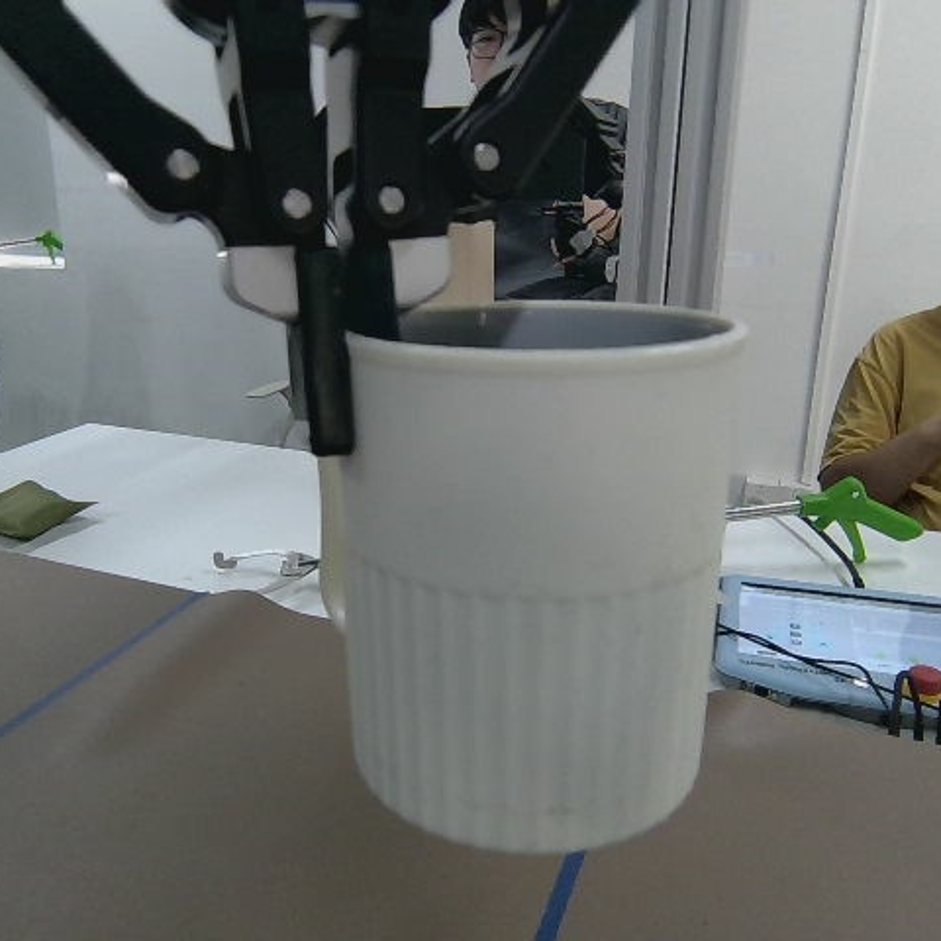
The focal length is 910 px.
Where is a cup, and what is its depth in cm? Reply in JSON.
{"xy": [526, 500], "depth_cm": 14.7}
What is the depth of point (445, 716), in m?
0.164
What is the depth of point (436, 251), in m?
0.168
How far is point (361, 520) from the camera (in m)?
0.167
